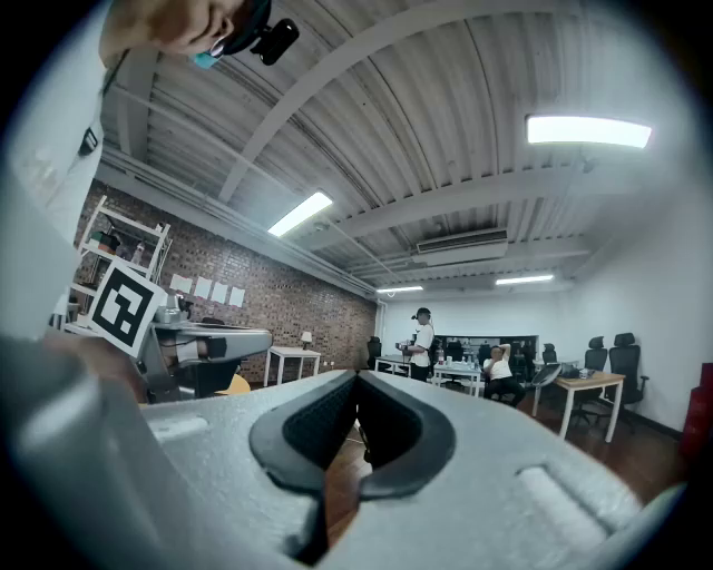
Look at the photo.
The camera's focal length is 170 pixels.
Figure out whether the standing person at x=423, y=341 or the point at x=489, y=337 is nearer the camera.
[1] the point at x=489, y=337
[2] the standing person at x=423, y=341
[2] the standing person at x=423, y=341
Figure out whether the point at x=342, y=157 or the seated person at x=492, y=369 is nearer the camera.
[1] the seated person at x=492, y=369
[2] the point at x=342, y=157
[2] the point at x=342, y=157
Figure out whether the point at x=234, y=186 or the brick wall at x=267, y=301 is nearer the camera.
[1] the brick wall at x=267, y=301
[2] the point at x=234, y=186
[2] the point at x=234, y=186
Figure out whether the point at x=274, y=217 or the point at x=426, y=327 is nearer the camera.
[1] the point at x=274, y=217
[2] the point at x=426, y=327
[2] the point at x=426, y=327
